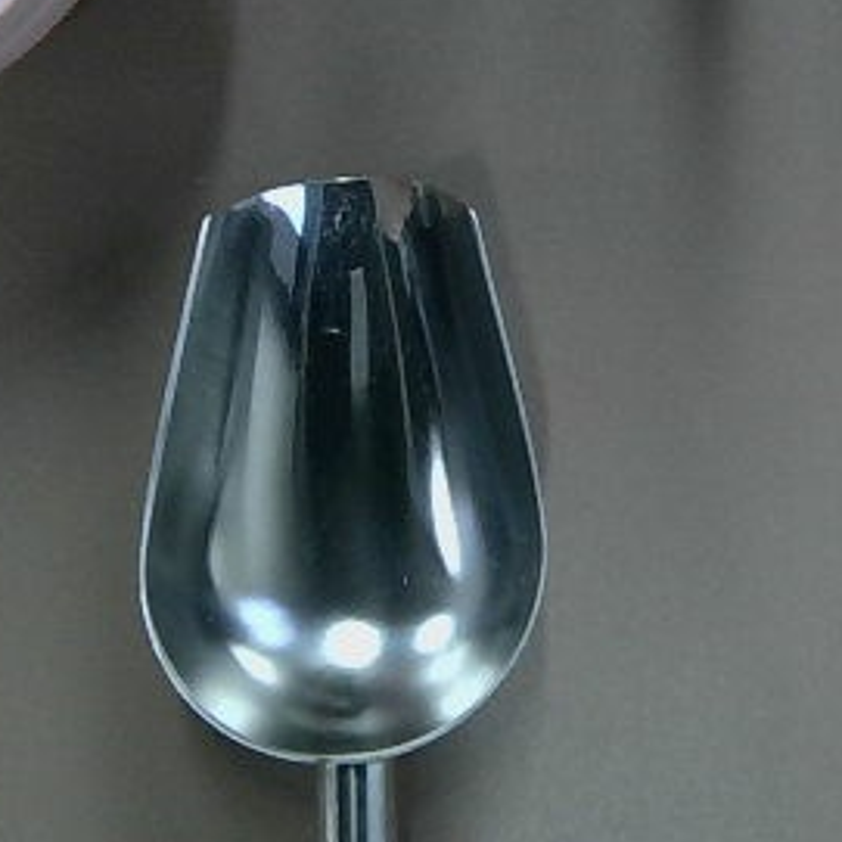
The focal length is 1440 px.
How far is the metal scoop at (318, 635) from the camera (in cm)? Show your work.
Physical span: about 9.2 cm
Endpoints: (150, 635), (529, 635)
Apparent span = 529 - 150 = 379 px
Depth = focal length * physical span / apparent span = 1440 * 9.2 / 379 = 35.0 cm
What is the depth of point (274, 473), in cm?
36.3
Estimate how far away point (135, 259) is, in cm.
39.0
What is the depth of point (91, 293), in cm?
39.0
